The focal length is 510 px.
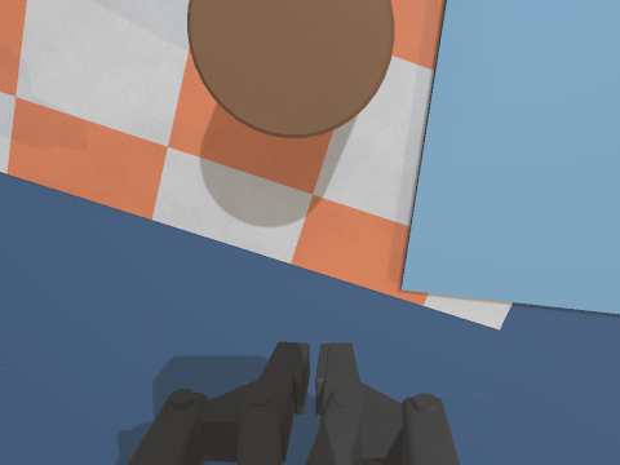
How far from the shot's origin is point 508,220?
17.4 cm

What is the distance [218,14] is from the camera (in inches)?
4.26

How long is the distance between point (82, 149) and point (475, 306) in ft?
0.50

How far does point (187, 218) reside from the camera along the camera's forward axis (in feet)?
0.62

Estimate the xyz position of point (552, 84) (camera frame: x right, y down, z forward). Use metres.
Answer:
(0.077, -0.047, 0.158)

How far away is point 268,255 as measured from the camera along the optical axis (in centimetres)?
19.1

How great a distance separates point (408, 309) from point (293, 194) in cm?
6.2

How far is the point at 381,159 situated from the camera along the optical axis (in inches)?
6.91

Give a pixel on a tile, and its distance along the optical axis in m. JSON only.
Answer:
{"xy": [580, 151], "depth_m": 0.164}

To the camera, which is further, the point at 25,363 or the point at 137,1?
the point at 25,363

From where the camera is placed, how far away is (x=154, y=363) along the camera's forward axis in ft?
0.70

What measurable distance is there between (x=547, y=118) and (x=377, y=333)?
99 millimetres

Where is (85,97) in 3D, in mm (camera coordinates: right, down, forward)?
(-75, -46, 179)

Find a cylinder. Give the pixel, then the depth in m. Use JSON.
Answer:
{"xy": [291, 60], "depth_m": 0.110}

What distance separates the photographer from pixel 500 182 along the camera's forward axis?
0.17 metres

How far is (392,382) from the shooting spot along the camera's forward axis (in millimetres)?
205

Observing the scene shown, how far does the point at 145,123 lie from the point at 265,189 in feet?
0.15

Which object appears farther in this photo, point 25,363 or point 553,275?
point 25,363
